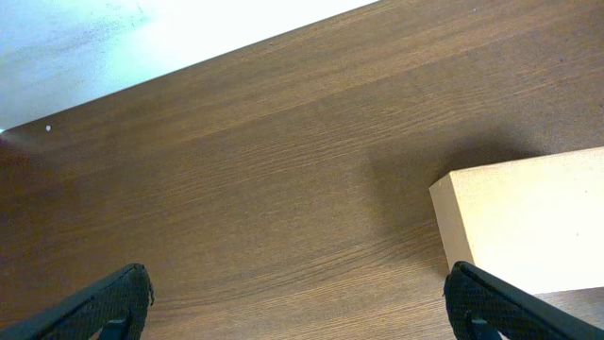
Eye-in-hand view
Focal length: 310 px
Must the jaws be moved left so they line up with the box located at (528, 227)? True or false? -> false
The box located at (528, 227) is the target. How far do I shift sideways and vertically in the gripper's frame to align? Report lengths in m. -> Move the gripper 0.228 metres right and 0.113 metres down.
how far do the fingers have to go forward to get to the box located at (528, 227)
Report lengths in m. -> Estimated 0.179 metres.
